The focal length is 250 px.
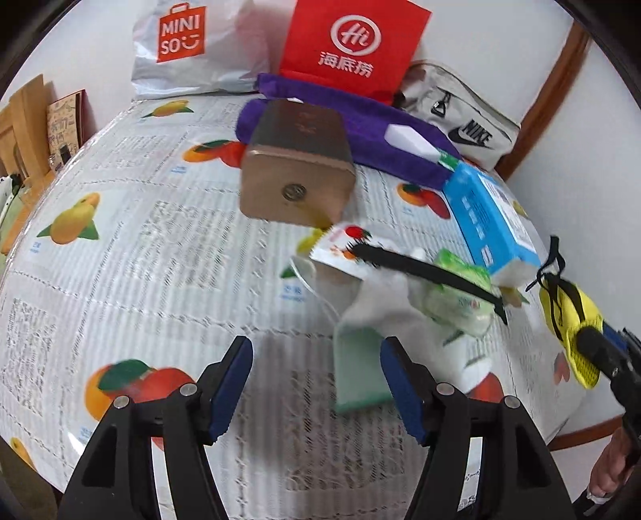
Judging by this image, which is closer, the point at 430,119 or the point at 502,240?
the point at 502,240

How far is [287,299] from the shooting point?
16.1 centimetres

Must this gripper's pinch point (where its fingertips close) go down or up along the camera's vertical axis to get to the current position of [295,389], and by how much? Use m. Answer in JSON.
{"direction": "down", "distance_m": 0.031}

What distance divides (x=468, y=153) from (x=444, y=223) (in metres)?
0.338

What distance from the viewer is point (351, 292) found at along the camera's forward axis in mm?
177

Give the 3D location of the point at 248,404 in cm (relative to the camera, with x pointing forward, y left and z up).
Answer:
(12.2, 3.8, -7.1)

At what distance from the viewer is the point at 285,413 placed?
0.410ft

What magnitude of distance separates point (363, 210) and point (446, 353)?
0.496ft

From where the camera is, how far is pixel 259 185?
163 mm

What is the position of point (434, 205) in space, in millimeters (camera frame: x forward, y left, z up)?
(280, -151, 94)

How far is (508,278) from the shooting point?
221 mm

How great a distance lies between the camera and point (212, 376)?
8.0 cm

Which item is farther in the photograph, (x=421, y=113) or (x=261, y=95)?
(x=421, y=113)

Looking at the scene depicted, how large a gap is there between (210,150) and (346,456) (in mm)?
298

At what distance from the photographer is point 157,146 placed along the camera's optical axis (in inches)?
8.24

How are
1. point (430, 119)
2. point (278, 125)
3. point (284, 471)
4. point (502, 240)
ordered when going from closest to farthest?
point (284, 471) < point (278, 125) < point (502, 240) < point (430, 119)

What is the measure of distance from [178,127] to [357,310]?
0.309 meters

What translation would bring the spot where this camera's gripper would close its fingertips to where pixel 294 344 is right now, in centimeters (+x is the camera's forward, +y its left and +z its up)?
(1.7, 1.4, -0.6)

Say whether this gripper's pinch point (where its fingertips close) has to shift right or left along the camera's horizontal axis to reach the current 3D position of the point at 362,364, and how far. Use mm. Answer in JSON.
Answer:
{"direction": "right", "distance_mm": 28}

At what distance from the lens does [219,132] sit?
245 millimetres

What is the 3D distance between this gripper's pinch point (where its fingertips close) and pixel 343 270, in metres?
0.060

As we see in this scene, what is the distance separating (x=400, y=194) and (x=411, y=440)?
250 millimetres

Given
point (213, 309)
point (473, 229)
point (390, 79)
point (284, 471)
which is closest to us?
point (284, 471)

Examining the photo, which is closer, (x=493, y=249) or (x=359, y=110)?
(x=493, y=249)

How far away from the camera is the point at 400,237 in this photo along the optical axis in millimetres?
228

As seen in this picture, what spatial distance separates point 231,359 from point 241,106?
372 mm

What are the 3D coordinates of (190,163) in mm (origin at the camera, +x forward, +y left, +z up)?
(206, 128, 116)
